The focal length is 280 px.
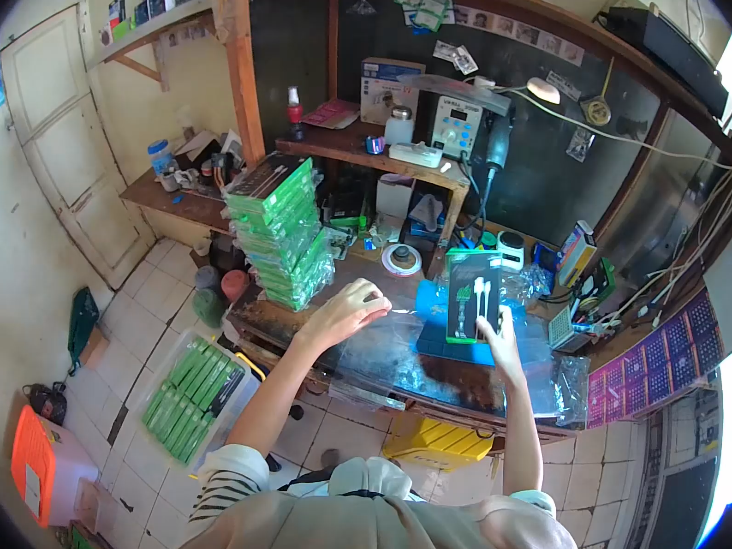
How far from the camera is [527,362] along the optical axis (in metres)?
0.565

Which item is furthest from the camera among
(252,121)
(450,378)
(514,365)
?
(450,378)

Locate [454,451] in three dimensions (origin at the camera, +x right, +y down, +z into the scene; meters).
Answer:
(0.280, 0.565, 0.743)

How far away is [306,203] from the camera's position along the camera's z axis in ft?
1.839

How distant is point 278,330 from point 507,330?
471 millimetres

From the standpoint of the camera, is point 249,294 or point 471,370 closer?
point 471,370

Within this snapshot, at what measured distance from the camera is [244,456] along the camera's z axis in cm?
26.3

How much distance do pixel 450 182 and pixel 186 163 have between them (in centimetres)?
89.5

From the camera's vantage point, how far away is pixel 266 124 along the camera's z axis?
0.525 m

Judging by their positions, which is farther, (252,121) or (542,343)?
(542,343)

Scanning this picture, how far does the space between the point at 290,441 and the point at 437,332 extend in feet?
3.033

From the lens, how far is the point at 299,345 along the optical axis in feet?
1.262

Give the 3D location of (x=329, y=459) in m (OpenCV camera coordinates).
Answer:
(-0.160, 0.817, 1.045)

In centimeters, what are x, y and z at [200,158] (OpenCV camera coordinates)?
(-59.5, -41.2, 83.0)

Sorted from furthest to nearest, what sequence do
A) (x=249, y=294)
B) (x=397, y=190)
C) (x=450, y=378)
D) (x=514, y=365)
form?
1. (x=397, y=190)
2. (x=249, y=294)
3. (x=450, y=378)
4. (x=514, y=365)

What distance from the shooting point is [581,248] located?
23.91 inches

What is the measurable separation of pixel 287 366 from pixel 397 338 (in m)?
0.291

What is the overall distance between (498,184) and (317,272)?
0.724 meters

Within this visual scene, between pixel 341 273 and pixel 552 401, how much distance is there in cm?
62.1

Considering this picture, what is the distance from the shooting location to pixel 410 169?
49.1 cm

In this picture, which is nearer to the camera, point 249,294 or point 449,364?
point 449,364

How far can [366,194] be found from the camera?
79.6cm

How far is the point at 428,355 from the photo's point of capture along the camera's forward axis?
0.595m
